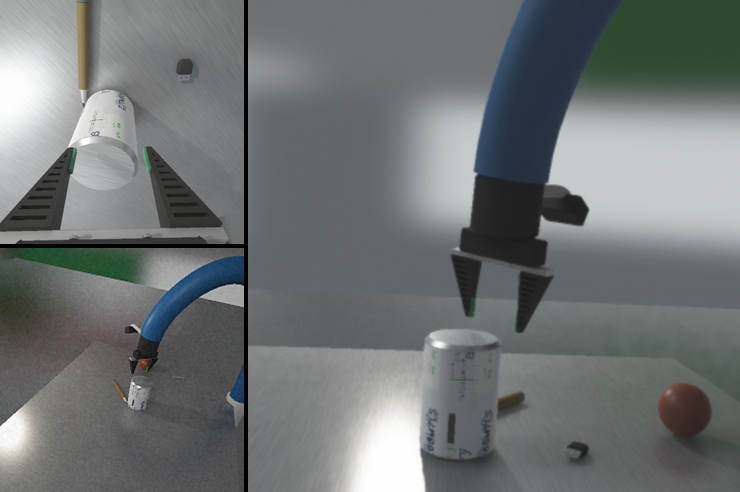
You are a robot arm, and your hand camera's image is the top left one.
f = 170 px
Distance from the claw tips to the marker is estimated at 132 mm.
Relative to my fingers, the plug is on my right.
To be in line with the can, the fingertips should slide 3 mm left.
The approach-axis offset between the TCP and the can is 11 mm.
